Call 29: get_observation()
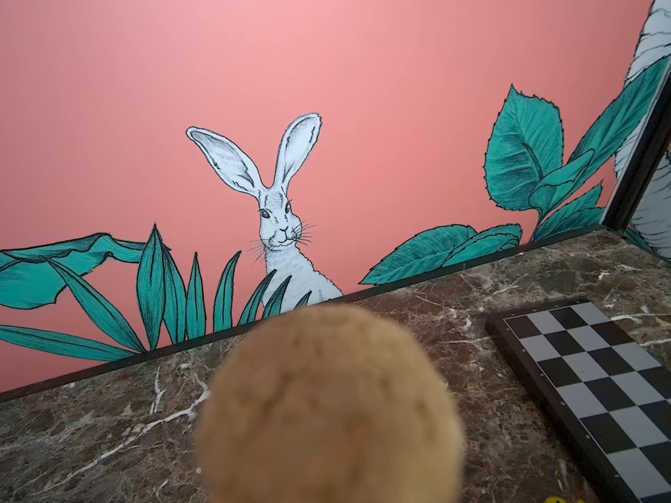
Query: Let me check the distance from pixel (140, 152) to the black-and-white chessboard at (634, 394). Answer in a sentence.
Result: The actual distance between pixel (140, 152) and the black-and-white chessboard at (634, 394) is close to 0.603 m.
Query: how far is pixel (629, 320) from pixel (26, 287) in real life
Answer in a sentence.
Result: The segment joining pixel (26, 287) and pixel (629, 320) has a length of 0.824 m.
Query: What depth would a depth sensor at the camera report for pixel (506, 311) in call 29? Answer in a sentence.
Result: Seen from the camera, pixel (506, 311) in call 29 lies at a depth of 0.420 m.
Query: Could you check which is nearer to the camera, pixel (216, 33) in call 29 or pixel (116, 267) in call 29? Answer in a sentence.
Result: Looking at pixel (216, 33) in call 29 and pixel (116, 267) in call 29, what sits nearer the lens is pixel (216, 33) in call 29.
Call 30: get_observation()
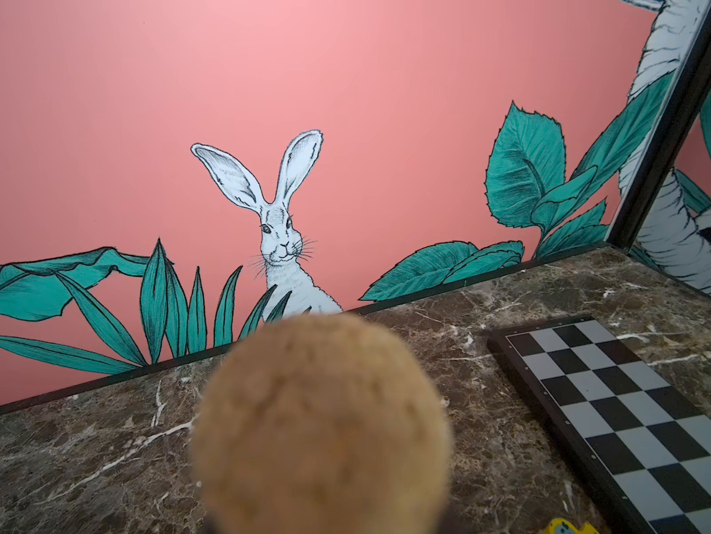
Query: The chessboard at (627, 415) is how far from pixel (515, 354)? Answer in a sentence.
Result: Taking depth into account, pixel (515, 354) and the chessboard at (627, 415) are 0.108 m apart.
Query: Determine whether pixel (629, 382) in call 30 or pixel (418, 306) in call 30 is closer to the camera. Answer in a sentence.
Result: Weighing pixel (629, 382) in call 30 against pixel (418, 306) in call 30 for camera distance, the nearer is pixel (629, 382) in call 30.
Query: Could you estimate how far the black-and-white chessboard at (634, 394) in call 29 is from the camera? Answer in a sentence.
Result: The distance from the camera to the black-and-white chessboard at (634, 394) in call 29 is 0.316 m.
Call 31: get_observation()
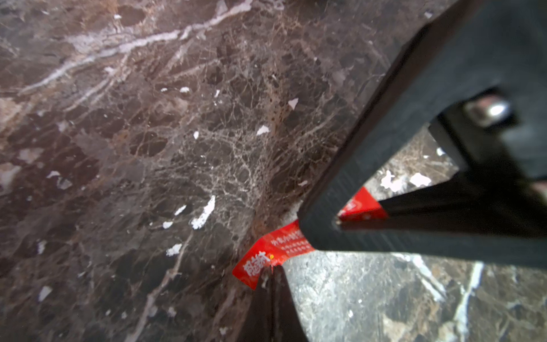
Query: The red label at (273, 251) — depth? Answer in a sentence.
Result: The picture puts the red label at (273, 251) at a depth of 0.094 m.
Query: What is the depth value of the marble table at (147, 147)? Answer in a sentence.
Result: From where the picture was taken, the marble table at (147, 147) is about 0.110 m away.
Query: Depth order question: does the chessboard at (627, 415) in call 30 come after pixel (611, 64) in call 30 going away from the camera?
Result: Nope
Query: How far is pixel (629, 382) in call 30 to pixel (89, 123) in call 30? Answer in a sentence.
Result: The distance from pixel (629, 382) in call 30 to pixel (89, 123) in call 30 is 0.661 m.
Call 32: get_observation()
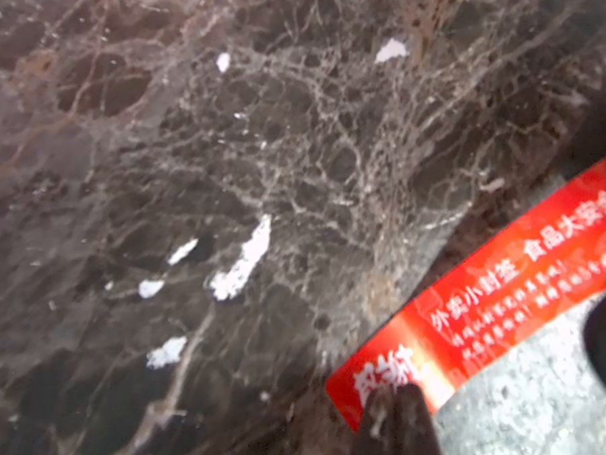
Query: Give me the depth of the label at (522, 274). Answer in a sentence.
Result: The label at (522, 274) sits 0.091 m from the camera.
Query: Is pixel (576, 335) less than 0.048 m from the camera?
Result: Nope
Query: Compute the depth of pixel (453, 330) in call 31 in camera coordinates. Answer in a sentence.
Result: The estimated depth of pixel (453, 330) in call 31 from the camera is 0.113 m.
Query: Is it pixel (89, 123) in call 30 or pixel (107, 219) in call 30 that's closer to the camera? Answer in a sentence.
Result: When pixel (89, 123) in call 30 and pixel (107, 219) in call 30 are compared by distance to the camera, the closer is pixel (89, 123) in call 30.
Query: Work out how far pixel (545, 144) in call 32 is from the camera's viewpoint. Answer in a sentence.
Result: Pixel (545, 144) in call 32 is at a depth of 0.103 m.
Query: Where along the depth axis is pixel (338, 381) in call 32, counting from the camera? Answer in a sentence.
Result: The distance from the camera to pixel (338, 381) in call 32 comes out to 0.103 m.
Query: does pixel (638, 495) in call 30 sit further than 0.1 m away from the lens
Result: Yep
